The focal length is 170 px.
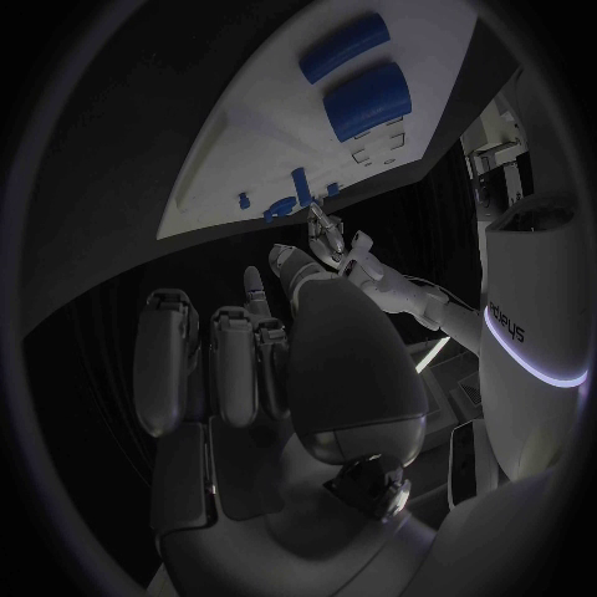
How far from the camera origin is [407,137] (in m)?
0.159

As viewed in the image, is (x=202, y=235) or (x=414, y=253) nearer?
(x=202, y=235)

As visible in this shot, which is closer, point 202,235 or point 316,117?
point 316,117

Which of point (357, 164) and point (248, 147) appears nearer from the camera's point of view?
point (248, 147)

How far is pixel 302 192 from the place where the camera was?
7.20 inches

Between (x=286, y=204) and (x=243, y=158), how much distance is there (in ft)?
0.689

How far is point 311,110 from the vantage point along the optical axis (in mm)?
102

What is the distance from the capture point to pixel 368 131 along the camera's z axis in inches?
5.05

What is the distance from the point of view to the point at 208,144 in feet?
0.305

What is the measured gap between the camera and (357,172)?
10.90 inches

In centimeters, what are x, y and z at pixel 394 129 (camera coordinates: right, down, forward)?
(10.6, -14.0, 12.3)

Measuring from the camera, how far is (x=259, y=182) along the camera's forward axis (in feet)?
0.574

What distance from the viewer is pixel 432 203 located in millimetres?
1057

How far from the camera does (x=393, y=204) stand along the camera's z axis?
1088 mm

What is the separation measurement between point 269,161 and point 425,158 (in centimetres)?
40.2

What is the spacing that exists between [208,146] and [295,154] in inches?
3.44

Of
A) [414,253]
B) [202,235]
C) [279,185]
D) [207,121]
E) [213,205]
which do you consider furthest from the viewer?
[414,253]

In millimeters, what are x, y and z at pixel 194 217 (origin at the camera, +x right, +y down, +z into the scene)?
(-146, -95, 212)

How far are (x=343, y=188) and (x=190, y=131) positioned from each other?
402 mm

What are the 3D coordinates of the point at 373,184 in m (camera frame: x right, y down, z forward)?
(0.249, -0.279, 0.440)

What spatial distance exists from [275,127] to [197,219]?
0.580ft

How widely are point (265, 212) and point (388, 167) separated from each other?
0.911 feet

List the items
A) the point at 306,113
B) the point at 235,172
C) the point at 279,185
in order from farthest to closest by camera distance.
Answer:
the point at 279,185 > the point at 235,172 > the point at 306,113
